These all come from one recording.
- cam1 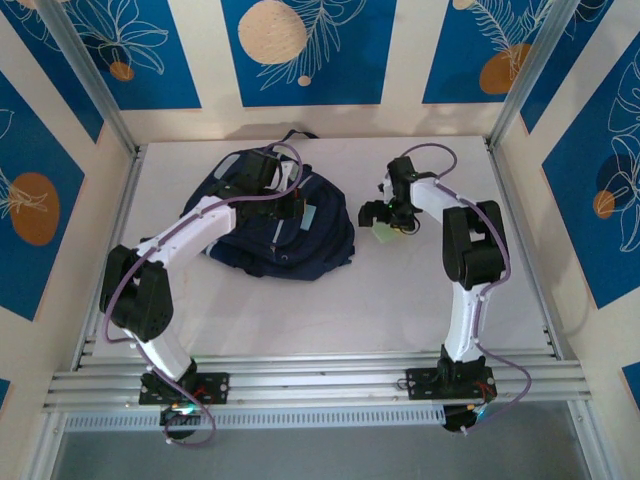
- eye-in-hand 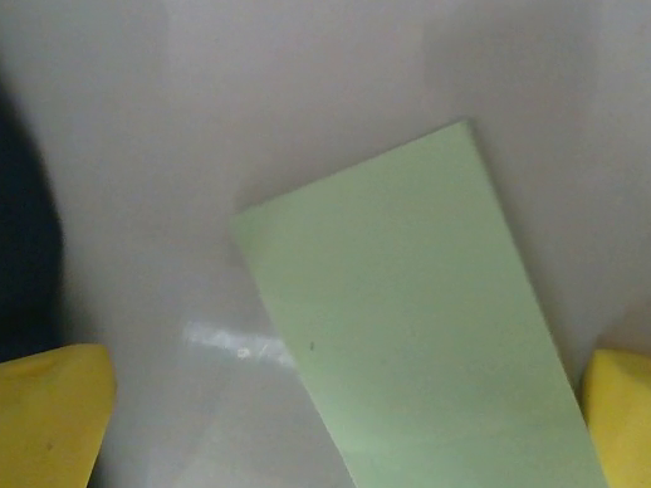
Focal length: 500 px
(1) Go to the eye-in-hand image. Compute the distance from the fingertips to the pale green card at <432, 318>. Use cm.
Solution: 2 cm
